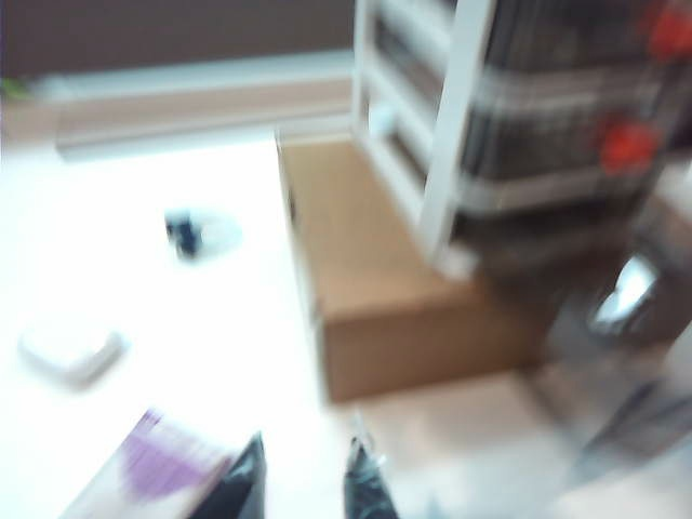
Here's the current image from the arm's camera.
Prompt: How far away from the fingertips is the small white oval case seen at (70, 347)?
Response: 258 mm

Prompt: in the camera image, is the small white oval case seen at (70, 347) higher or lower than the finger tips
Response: Higher

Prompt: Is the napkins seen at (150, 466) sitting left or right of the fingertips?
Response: Left

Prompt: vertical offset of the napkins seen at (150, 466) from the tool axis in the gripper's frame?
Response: Down 118 mm

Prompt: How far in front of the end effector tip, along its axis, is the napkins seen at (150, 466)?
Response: 91 mm

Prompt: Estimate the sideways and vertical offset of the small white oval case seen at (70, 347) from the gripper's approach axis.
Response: Left 163 mm, down 110 mm

